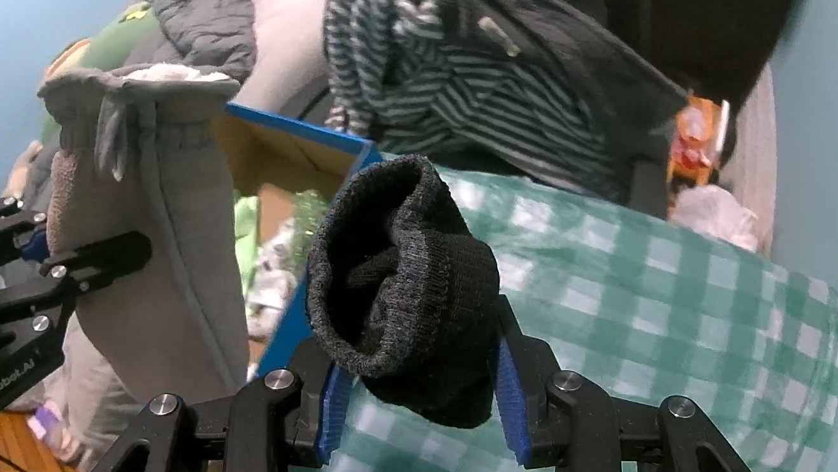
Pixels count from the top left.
will need to grip the matt knitted dark sock, how wide is it
Report lengths in inches.
1.9 in
Of the matt knitted dark sock and the checked cloth, which one is farther from the camera?
the checked cloth
